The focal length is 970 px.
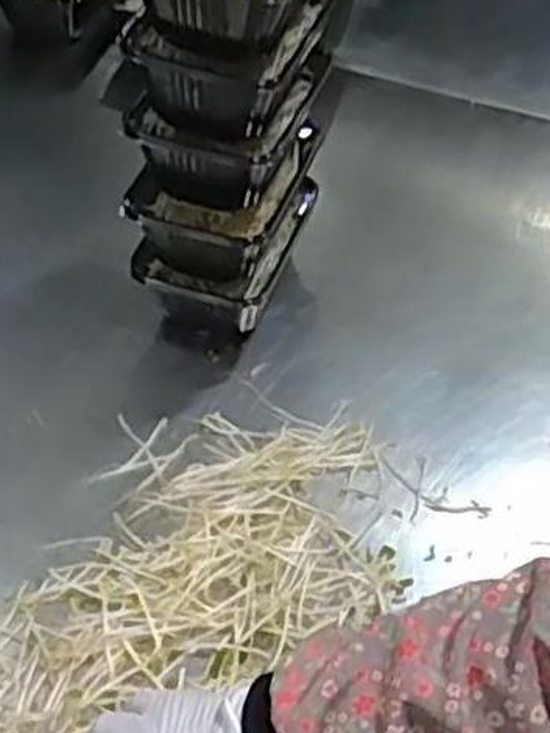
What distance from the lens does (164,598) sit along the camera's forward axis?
67.6cm

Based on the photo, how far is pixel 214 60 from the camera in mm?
681

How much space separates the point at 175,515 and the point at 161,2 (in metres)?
0.356

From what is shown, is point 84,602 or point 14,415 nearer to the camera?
point 84,602

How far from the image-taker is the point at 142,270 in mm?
833

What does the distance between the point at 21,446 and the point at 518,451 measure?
40.1 centimetres

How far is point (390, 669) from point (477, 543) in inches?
11.38

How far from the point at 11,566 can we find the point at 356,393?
309 mm

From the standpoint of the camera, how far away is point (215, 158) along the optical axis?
2.391 ft

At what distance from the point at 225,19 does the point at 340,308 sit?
319 mm

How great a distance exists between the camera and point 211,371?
2.747 ft

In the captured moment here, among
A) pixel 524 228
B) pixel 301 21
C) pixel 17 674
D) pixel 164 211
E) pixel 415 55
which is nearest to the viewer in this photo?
pixel 17 674

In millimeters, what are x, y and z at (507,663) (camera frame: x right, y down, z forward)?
(105, 134, 427)

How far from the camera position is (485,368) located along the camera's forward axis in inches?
33.48

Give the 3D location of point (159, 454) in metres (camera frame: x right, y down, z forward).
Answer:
(-0.093, 0.071, 0.782)

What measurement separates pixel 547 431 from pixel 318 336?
21.5cm

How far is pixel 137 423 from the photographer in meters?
0.796

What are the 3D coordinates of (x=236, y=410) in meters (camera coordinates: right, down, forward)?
(-0.032, 0.037, 0.808)

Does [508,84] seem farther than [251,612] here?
Yes

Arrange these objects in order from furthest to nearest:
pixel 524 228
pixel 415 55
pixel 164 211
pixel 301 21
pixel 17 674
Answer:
pixel 415 55, pixel 524 228, pixel 164 211, pixel 301 21, pixel 17 674

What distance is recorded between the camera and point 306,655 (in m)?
0.490

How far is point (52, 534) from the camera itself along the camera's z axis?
72.2 cm

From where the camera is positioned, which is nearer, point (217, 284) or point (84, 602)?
point (84, 602)
